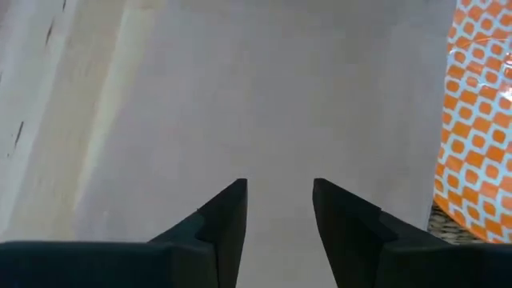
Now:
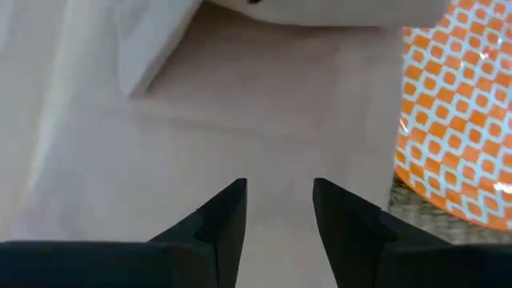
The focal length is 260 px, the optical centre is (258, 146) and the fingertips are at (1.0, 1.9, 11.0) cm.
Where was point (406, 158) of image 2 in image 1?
[444, 186]
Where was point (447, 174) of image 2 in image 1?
[485, 203]
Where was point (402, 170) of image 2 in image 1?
[441, 199]
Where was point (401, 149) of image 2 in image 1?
[438, 177]
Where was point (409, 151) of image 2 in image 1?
[446, 179]
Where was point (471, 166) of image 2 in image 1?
[510, 197]
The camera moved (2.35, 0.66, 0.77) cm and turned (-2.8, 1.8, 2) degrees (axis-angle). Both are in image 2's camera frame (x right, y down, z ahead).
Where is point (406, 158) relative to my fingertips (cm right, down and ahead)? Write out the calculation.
In image 1: (444, 186)
Lens distortion: small
With the camera's turn undone = (444, 186) rotated by (2.8, -1.8, -2) degrees = (432, 166)
Disparity in x = 432 - 406 = 26 px
Pixels from centre = 432 - 258 = 174 px
Depth = (focal length * move right - pixels from centre * move ahead) / disparity = (260 * 2.35 - 174 * 0.77) / 26 = (611 - 133.98) / 26 = 477.02 / 26 = 18.3 cm
Right of the camera ~ 10.6 cm
Down from the camera ~ 0.8 cm
Offset = (right, down, depth) - fingertips = (10.6, 0.8, 18.3) - (1.0, 1.9, 11.0) = (9.6, -1.1, 7.3) cm
Between the fingers? no
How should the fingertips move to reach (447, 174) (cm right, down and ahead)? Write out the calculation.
In image 1: (485, 203)
Lens distortion: small
With the camera's turn undone = (485, 203) rotated by (2.8, -1.8, -2) degrees = (471, 181)
Disparity in x = 471 - 447 = 24 px
Pixels from centre = 471 - 258 = 213 px
Depth = (focal length * move right - pixels from centre * move ahead) / disparity = (260 * 2.35 - 213 * 0.77) / 24 = (611 - 164.01) / 24 = 446.99 / 24 = 18.6 cm
Right of the camera ~ 13.8 cm
Down from the camera ~ 2.0 cm
Offset = (right, down, depth) - fingertips = (13.8, 2.0, 18.6) - (1.0, 1.9, 11.0) = (12.8, 0.1, 7.6) cm
Between the fingers? no
